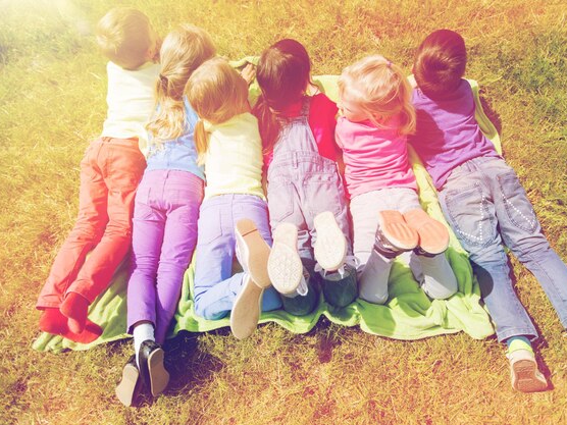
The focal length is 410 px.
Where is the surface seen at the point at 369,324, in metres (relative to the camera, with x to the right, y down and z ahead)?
(0.55, 0.71, 2.61)

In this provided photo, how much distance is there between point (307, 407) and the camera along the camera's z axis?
248 centimetres

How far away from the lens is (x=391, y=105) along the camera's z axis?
2.70 meters

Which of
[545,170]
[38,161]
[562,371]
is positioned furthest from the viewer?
[38,161]

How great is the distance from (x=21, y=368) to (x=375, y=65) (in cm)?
307

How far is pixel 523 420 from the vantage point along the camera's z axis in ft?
7.68

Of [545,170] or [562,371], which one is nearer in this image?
[562,371]

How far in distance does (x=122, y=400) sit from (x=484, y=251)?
97.0 inches

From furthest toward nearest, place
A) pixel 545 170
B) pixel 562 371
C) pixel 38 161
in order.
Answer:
pixel 38 161 → pixel 545 170 → pixel 562 371

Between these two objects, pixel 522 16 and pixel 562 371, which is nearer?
pixel 562 371

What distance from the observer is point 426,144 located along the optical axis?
311 cm

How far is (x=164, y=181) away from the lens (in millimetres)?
2903

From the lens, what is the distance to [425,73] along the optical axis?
114 inches

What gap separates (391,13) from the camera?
395 cm

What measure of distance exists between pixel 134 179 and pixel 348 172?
5.20 ft

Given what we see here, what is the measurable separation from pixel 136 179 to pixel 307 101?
1403 mm

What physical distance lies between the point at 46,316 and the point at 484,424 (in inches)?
105

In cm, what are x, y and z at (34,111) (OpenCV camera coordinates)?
(-244, -99, 411)

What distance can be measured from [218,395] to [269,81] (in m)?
2.08

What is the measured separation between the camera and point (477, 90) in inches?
135

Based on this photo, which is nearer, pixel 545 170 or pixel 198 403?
pixel 198 403

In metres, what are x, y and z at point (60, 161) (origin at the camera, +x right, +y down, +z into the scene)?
(-1.97, -0.45, 3.71)

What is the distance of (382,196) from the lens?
2.83 m
